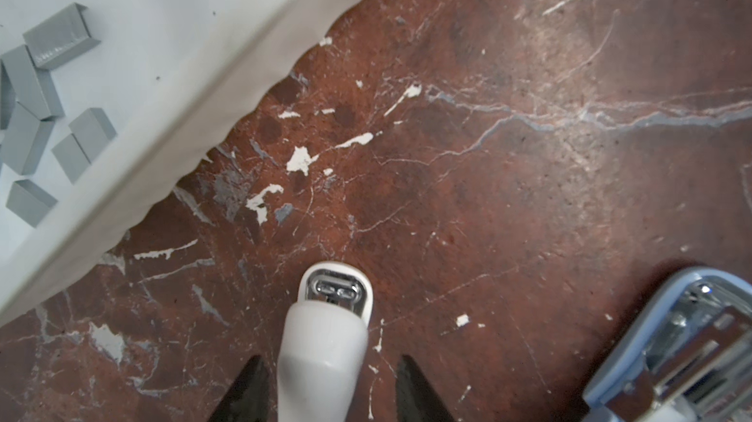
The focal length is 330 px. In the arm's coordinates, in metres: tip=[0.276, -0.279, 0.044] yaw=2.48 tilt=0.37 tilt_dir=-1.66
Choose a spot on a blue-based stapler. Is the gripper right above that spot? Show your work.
Blue-based stapler: at (698, 360)
Spot straight below the gripper: (329, 376)
Gap right in the picture: about 0.106 m
Gap up in the picture: about 0.004 m
Picture right, in the arm's axes = (cos(yaw), sin(yaw)) = (cos(2.48), sin(2.48)) = (-0.789, 0.614)
Picture up, in the arm's axes = (-sin(yaw), cos(yaw)) = (-0.614, -0.789)
Move = gap right * picture right + gap up * picture up = 0.106 * (-0.789, 0.614) + 0.004 * (-0.614, -0.789) = (-0.086, 0.062) m
Target = tip + move = (0.276, -0.279) + (-0.086, 0.062) = (0.190, -0.217) m
Distance to move = sqrt((-0.086)^2 + 0.062^2) = 0.106 m
Lined up (within 0.02 m)? 0.106 >= 0.02, so no
